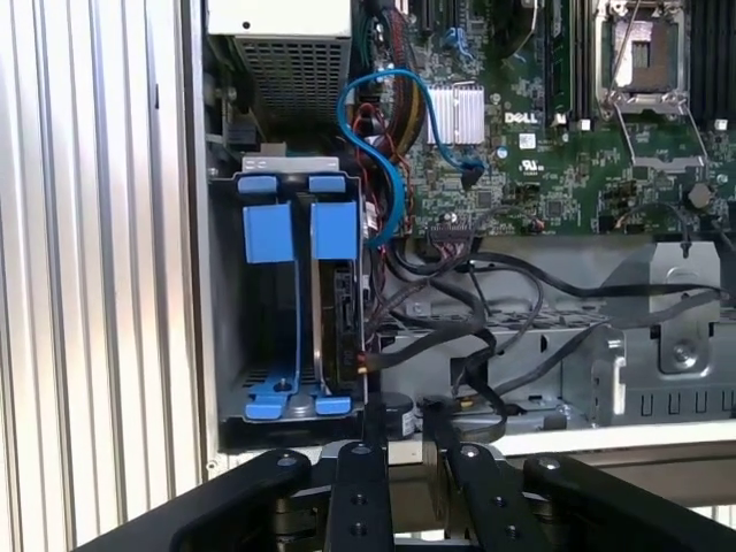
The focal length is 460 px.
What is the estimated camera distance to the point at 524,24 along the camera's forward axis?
0.288 metres

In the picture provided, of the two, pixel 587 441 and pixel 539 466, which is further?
pixel 587 441

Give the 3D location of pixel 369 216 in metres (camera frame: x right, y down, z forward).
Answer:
(0.002, -0.042, 0.292)

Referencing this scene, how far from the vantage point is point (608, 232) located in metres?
0.368

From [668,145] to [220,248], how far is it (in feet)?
1.197

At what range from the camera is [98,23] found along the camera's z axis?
1.112 feet

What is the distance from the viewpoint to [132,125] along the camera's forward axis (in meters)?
0.345

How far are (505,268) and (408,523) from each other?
22.5 centimetres

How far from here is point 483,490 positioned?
0.096 meters

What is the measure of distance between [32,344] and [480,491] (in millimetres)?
372

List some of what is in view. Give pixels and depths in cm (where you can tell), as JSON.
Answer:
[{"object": "disk", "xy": [342, 312], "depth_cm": 21.8}, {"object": "blue wire", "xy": [397, 194]}]

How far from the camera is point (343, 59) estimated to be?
21.8 centimetres

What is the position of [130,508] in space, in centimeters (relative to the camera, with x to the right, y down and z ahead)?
(-18.6, 17.9, 35.5)

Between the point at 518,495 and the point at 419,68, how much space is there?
32.6 centimetres

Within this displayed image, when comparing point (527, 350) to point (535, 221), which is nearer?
point (527, 350)

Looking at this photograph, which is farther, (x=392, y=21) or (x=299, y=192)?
(x=392, y=21)

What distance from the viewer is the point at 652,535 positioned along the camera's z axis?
8.3cm

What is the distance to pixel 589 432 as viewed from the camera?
216mm
